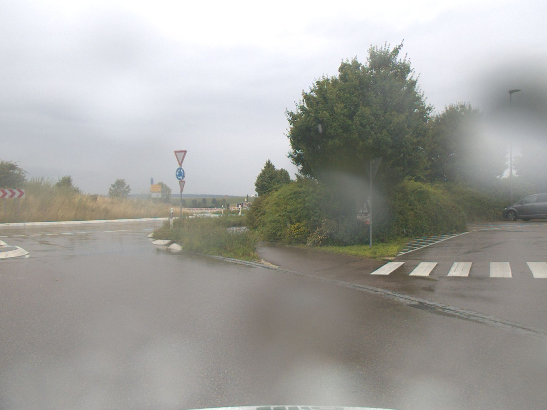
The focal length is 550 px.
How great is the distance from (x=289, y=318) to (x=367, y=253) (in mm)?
8480

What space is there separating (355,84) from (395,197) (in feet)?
16.8

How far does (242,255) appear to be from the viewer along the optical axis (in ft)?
53.6

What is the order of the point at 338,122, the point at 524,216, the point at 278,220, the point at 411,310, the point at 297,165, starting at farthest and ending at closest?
the point at 524,216 → the point at 297,165 → the point at 278,220 → the point at 338,122 → the point at 411,310

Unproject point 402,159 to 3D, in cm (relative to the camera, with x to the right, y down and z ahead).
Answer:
(409, -137, 1754)

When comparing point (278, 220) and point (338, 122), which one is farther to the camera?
point (278, 220)

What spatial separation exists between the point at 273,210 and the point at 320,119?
21.2 ft

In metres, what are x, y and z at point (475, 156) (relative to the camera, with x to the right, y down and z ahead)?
(12.94, -2.97, 35.36)

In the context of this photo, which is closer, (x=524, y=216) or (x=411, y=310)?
(x=411, y=310)

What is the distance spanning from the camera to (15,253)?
1702cm

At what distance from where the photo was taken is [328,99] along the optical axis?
18.0 m

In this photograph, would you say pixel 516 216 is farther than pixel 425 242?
Yes

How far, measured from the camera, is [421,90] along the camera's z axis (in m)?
18.6

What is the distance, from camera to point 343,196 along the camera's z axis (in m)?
21.9

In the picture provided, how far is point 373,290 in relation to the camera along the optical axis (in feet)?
32.5

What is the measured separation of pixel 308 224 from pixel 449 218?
5.98 metres

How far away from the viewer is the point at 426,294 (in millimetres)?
9152

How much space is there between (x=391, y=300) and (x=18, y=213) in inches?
1256

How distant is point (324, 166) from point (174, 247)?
600 centimetres

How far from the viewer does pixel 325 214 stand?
2113cm

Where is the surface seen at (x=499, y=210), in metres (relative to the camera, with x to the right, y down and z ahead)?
(14.11, 0.35, 34.47)

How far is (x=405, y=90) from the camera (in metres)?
17.8

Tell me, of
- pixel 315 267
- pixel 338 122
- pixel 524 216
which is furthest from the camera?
pixel 524 216
